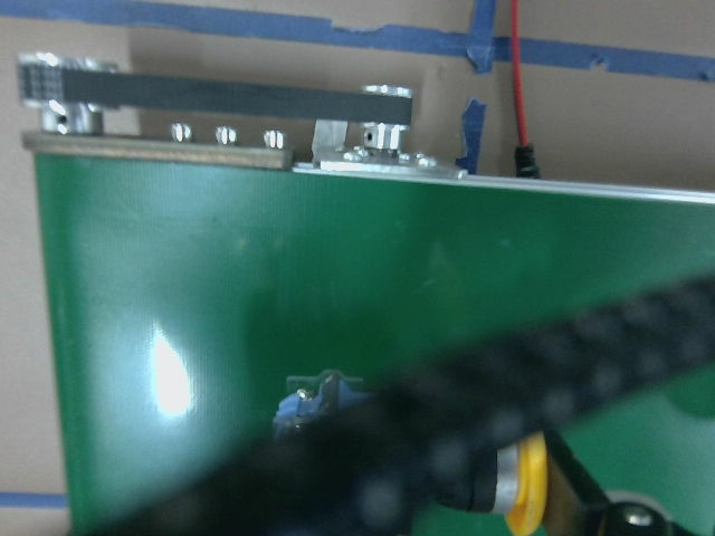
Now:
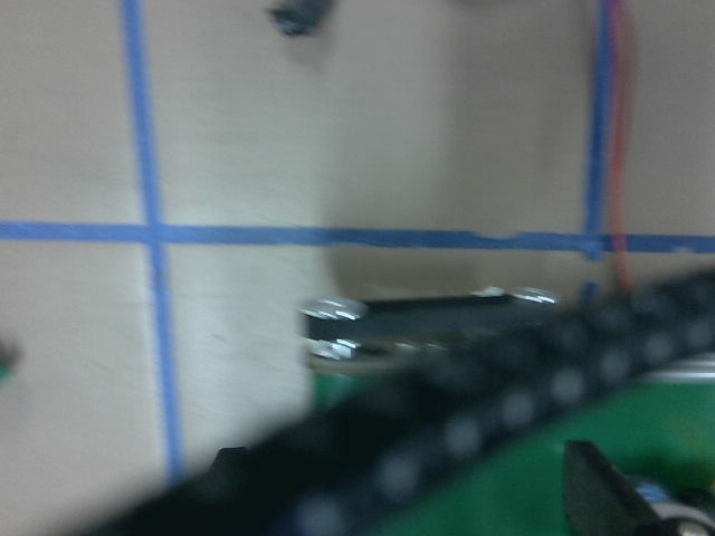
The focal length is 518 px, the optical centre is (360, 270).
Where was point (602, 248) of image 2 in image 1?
[495, 56]
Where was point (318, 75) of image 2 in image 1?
out of view
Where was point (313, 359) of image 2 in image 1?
[37, 133]
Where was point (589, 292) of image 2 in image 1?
[476, 116]
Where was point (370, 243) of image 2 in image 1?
[183, 26]
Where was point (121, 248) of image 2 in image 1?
out of view
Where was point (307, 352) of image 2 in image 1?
[32, 126]
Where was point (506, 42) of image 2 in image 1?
out of view
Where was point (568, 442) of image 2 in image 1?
on the gripper
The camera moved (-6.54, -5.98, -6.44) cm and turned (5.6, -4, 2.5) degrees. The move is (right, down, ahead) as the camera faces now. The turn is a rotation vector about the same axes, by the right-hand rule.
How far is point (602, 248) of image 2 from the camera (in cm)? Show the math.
Match in image 1: (495, 56)
Lens distortion: small
Without the rotation = (495, 56) rotated by (-5.6, 4, -2.5) degrees = (521, 103)
Parallax in y = 103 − 248 = -145 px
Pixels from centre = 103 − 270 = -167 px
Depth = (focal length × move down − pixels from centre × move ahead) ÷ parallax = (518 × (-5.98) − (-167) × (-6.44)) ÷ (-145) = (-3097.64 − 1075.48) ÷ (-145) = -4173.12 ÷ (-145) = 28.8 cm
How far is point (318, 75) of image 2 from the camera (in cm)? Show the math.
Match in image 1: out of view, so can't triangulate
Estimated depth ≈ 26.7 cm
